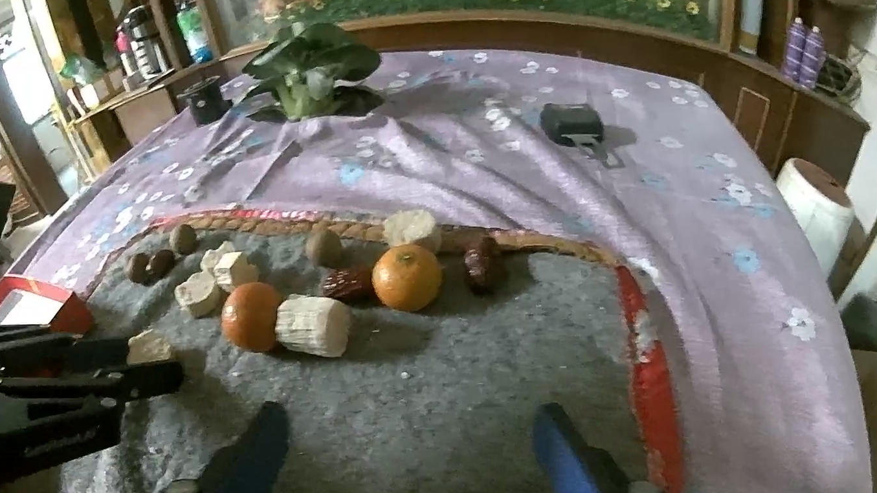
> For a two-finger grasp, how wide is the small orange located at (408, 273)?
3.3 centimeters.
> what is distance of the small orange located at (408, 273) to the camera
18.5 centimeters.
